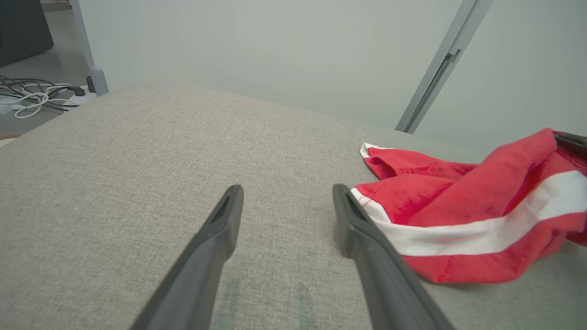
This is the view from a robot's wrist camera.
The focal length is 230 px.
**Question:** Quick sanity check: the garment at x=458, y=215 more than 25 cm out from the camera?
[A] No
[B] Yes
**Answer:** A

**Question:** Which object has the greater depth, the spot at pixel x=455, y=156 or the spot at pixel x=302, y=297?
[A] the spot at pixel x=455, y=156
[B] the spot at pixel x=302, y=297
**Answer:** A

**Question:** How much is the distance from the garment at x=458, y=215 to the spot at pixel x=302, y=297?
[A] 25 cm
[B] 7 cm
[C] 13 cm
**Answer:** C

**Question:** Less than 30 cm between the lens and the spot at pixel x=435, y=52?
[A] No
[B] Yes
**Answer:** A

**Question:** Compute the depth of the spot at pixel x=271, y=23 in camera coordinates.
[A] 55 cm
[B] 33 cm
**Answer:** A

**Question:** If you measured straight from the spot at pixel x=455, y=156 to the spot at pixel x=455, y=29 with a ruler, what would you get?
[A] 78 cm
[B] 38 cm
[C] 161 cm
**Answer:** B

